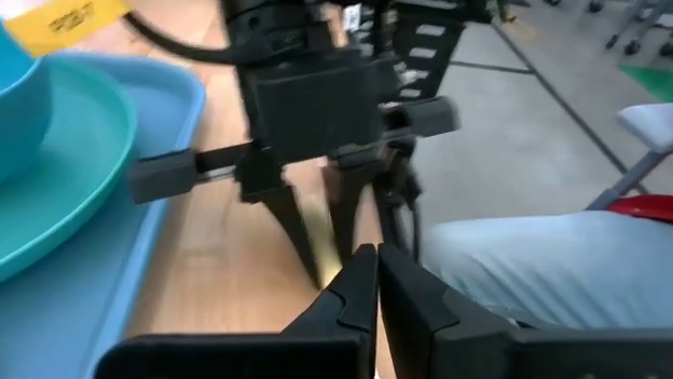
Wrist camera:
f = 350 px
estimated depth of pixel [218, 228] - 9 inches
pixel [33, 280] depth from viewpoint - 8 inches
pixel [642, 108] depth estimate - 24 inches
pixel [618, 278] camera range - 19 inches
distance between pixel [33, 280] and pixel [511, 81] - 111 inches
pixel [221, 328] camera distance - 8 inches
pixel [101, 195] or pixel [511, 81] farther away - pixel [511, 81]
